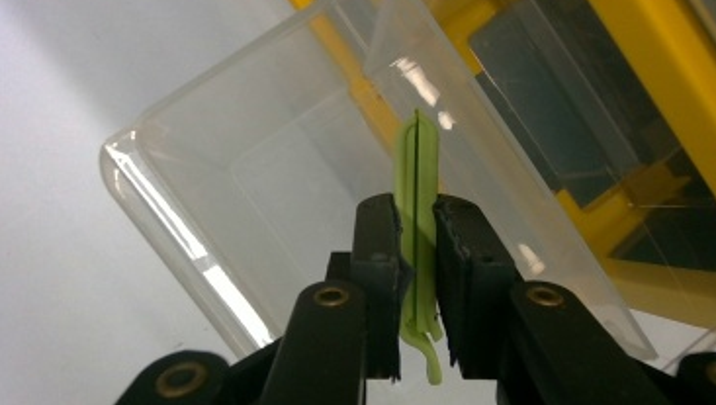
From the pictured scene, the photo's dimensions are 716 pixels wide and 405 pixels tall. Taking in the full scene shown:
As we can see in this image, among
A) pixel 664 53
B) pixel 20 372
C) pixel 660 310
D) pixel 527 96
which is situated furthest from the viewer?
pixel 20 372

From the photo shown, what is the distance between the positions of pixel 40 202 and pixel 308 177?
0.163 metres

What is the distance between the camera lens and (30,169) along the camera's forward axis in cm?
26.7

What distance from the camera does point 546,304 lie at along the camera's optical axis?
2.67 inches

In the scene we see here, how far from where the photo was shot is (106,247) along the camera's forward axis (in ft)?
0.886

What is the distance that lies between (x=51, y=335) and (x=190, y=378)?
0.883 ft

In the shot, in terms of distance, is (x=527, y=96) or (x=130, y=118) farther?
(x=130, y=118)

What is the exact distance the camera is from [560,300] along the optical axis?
6.9 centimetres

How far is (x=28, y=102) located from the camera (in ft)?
0.884

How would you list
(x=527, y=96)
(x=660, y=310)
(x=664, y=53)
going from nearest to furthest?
(x=664, y=53) → (x=660, y=310) → (x=527, y=96)

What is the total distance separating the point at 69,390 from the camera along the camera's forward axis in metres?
0.264

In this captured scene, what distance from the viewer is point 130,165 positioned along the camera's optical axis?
0.092m

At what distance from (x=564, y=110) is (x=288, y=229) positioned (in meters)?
0.178

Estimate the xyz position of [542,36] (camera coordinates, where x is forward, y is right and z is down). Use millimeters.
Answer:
(183, 81, -73)

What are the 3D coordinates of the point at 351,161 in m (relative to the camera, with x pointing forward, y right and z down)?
(0.289, -0.004, -0.028)

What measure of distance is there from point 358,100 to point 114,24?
16.2 centimetres

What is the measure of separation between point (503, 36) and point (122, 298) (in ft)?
0.863

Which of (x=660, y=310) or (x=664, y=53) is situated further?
(x=660, y=310)

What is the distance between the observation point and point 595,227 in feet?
0.606

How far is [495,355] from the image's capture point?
0.250ft

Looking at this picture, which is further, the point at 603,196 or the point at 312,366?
the point at 603,196

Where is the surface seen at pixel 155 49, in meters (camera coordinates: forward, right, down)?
(0.279, -0.130, -0.098)

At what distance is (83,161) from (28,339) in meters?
0.111
